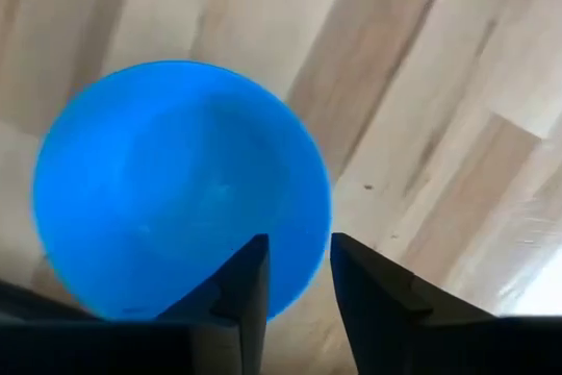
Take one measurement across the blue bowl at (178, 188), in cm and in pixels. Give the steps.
Physical size: about 13.3 cm
Opposite edges: (32, 190), (330, 190)
Size in pixels = 330 - 32 = 298 px
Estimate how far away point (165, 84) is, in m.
0.157
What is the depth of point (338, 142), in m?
0.187
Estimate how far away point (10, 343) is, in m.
0.034
